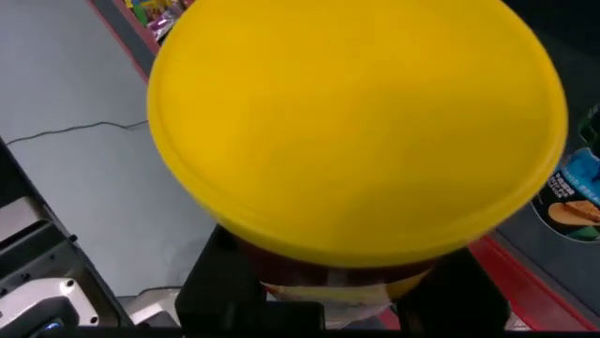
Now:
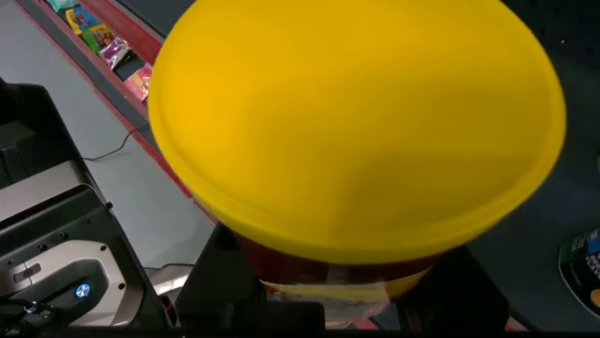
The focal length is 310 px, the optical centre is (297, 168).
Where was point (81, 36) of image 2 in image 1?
[132, 9]
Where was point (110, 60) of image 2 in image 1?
[155, 32]
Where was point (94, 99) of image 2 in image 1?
[130, 72]
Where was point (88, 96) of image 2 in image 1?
[125, 69]
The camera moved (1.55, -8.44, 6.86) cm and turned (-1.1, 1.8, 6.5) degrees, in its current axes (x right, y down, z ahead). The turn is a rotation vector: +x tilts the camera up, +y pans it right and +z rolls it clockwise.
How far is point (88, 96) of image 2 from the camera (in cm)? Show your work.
Same point in image 1: (125, 69)
Lens distortion: small
Without the rotation = (125, 69) rotated by (1.1, -1.8, -6.5) degrees = (100, 82)
Disparity in y = 82 - 96 = -14 px
Pixels from centre = 82 - 168 = -86 px
Depth = (focal length · move down - pixels from centre · move ahead) / disparity = (310 · (-8.44) - (-86) · 6.86) / (-14) = (-2616.4 - (-589.96)) / (-14) = -2026.44 / (-14) = 144.7 cm
